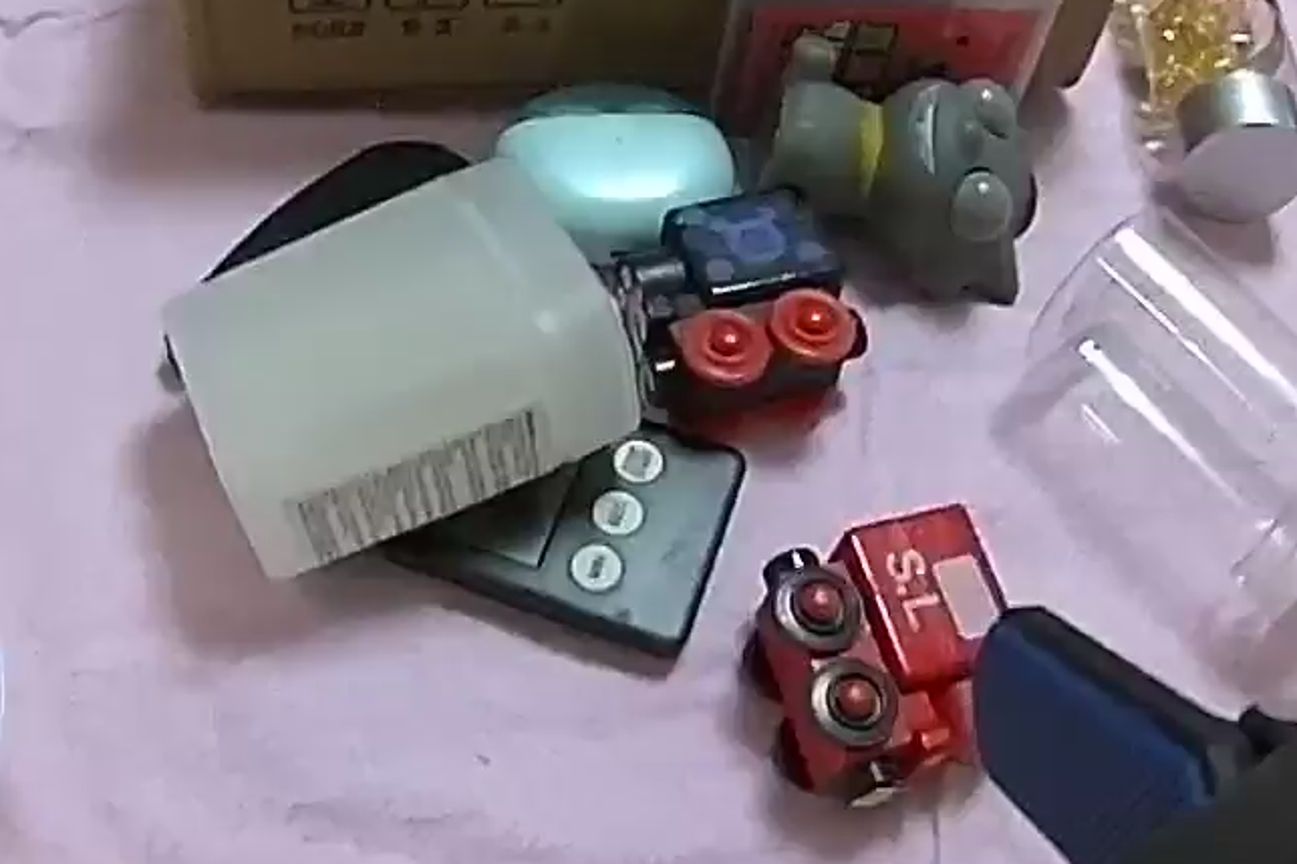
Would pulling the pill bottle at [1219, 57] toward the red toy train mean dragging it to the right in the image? no
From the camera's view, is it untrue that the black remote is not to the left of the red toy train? yes
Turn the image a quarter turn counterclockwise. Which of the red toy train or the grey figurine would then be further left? the grey figurine
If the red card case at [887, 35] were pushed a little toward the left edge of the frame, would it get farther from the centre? no
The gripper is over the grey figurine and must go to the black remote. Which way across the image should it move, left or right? left
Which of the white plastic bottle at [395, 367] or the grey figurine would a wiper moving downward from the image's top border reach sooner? the grey figurine
